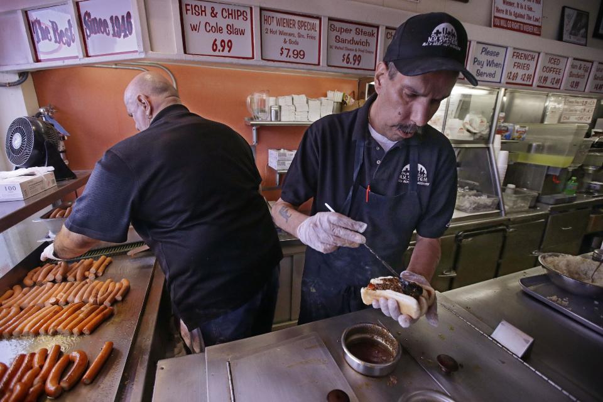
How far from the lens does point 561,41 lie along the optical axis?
3352 mm

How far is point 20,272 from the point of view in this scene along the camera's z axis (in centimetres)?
194

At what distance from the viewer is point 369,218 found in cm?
159

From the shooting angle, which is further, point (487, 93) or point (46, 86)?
point (487, 93)

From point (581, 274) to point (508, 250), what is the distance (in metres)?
1.94

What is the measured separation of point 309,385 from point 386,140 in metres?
1.27

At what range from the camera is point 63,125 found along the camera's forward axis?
255cm

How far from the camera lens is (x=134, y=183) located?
1376 mm

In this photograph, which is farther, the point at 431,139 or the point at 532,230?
the point at 532,230

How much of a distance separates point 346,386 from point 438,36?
1.43 metres

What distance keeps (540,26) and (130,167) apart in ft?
14.6

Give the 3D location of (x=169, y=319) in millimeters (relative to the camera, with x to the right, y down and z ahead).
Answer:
(-1061, 955, 2186)

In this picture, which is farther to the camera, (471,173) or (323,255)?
(471,173)

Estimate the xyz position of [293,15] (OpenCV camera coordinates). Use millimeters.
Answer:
(-65, -1427, 2084)

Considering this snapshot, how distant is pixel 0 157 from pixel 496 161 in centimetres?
521

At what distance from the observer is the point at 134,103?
1.85 meters

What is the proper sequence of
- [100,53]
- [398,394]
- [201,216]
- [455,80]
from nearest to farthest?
[398,394]
[455,80]
[201,216]
[100,53]

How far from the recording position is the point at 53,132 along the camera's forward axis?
206 centimetres

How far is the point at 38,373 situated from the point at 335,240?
1.47 metres

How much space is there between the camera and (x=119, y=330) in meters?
1.50

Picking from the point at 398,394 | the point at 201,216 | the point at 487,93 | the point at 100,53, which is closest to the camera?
the point at 398,394

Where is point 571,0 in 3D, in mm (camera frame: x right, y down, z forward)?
(3303, -2457, 3318)

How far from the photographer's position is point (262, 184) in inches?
134
